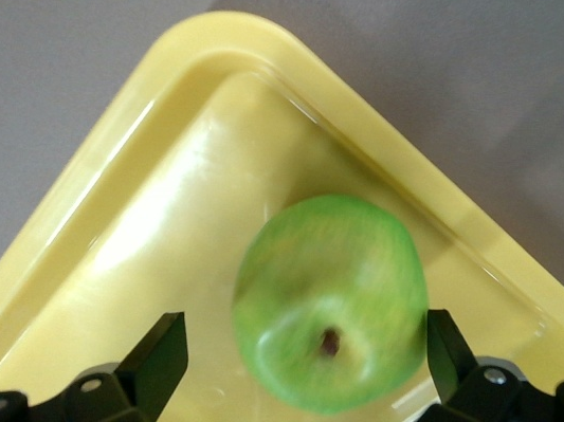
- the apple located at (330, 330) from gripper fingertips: 1.1 in
